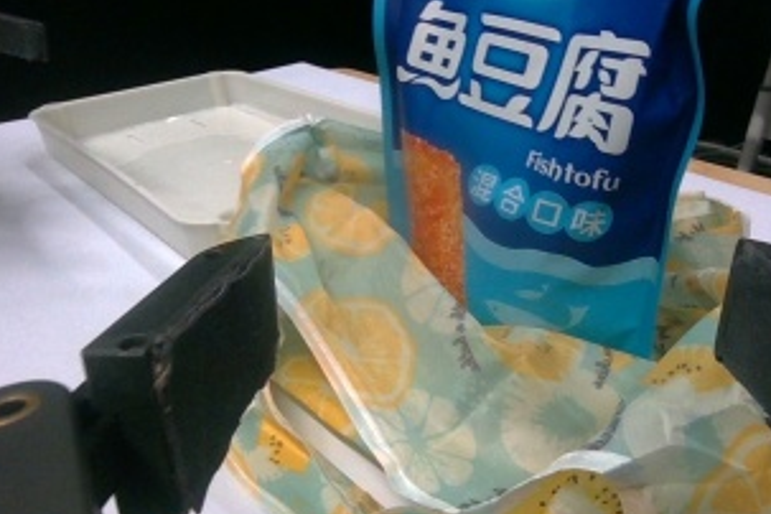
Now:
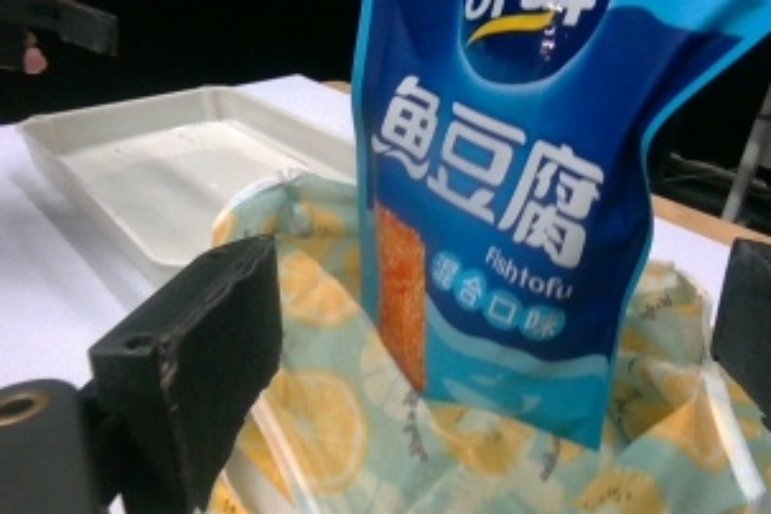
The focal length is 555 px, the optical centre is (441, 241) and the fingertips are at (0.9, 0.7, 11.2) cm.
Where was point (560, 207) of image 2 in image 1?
[604, 92]
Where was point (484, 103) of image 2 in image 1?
[515, 7]
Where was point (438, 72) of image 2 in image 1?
out of view
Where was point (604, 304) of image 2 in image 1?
[651, 198]
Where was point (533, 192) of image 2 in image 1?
[573, 85]
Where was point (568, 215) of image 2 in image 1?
[614, 98]
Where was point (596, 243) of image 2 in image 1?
[644, 124]
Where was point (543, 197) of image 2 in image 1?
[584, 87]
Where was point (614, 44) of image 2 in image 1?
out of view
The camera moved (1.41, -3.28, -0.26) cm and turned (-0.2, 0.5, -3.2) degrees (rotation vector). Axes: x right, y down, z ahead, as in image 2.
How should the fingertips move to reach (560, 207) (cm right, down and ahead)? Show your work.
In image 1: (604, 92)
Lens distortion: small
Corrected for the turn = (604, 92) rotated by (0.2, -0.5, 3.2) degrees = (607, 99)
Parallax in y = 99 - 207 = -108 px
Pixels from centre = 99 - 241 = -142 px
Depth = (focal length * move down - pixels from centre * move ahead) / parallax = (555 * (-3.28) - (-142) * (-0.26)) / (-108) = (-1820.4 - 36.92) / (-108) = -1857.32 / (-108) = 17.2 cm
Right of the camera = (x - centre x) * depth / focal length = (560 - 441) * 17.2 / 555 = 3.7 cm
Down from the camera = (y - centre y) * depth / focal length = (207 - 241) * 17.2 / 555 = -1.1 cm
Offset = (right, down, depth) - fingertips = (3.7, -1.1, 17.2) - (0.9, 0.7, 11.2) = (2.8, -1.8, 6.0) cm
Between the fingers? no
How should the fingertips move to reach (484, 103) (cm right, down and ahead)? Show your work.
In image 1: (515, 7)
Lens distortion: small
Corrected for the turn = (515, 7) rotated by (0.2, -0.5, 3.2) degrees = (523, 9)
Parallax in y = 9 - 103 = -94 px
Pixels from centre = 9 - 241 = -232 px
Depth = (focal length * move down - pixels from centre * move ahead) / parallax = (555 * (-3.28) - (-232) * (-0.26)) / (-94) = (-1820.4 - 60.32) / (-94) = -1880.72 / (-94) = 20.0 cm
Right of the camera = (x - centre x) * depth / focal length = (484 - 441) * 20.0 / 555 = 1.5 cm
Down from the camera = (y - centre y) * depth / focal length = (103 - 241) * 20.0 / 555 = -5.0 cm
Offset = (right, down, depth) - fingertips = (1.5, -5.0, 20.0) - (0.9, 0.7, 11.2) = (0.6, -5.7, 8.8) cm
Between the fingers? no
